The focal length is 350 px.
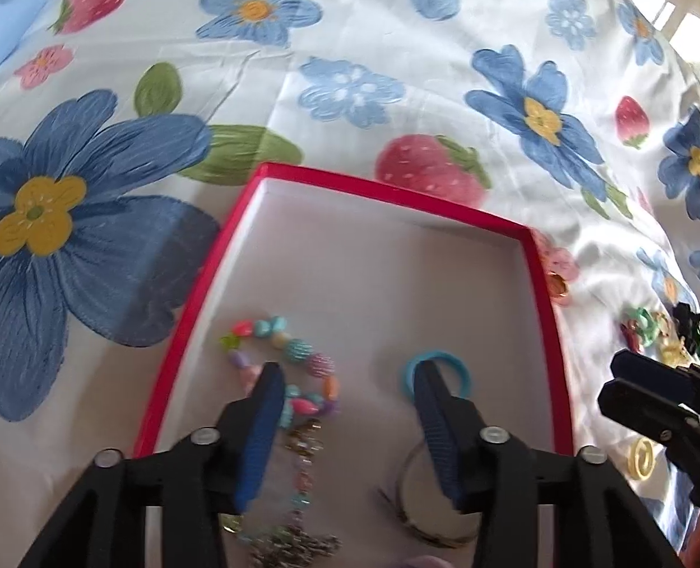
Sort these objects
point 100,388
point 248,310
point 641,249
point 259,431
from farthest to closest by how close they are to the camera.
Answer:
point 641,249, point 248,310, point 100,388, point 259,431

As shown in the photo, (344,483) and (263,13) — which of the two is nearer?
(344,483)

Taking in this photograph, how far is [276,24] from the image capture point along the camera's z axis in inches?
12.10

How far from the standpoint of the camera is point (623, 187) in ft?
1.489

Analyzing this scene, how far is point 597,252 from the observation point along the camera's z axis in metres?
0.304

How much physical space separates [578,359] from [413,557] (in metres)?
0.192

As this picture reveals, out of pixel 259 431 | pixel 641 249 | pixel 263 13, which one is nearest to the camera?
pixel 259 431

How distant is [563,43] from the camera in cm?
38.1

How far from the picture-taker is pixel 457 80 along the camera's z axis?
39.0cm

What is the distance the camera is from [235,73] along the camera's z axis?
0.911 ft

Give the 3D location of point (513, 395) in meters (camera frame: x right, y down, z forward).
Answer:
(0.102, 0.069, 0.191)

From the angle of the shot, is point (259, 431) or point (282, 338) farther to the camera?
point (282, 338)

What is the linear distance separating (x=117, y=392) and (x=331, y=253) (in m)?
0.153

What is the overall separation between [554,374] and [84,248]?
30.0cm

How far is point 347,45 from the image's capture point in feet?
1.115

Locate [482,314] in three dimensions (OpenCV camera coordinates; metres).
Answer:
(0.089, 0.020, 0.222)

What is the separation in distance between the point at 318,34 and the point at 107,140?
0.862ft

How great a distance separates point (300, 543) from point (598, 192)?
1.787 feet

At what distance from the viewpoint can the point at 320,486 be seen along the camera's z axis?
14.5 cm

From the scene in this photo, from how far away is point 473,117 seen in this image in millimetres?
363

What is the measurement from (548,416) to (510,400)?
0.090ft

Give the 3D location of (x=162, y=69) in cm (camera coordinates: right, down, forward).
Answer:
(-18.3, -21.0, 25.4)

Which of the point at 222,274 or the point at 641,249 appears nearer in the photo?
the point at 222,274
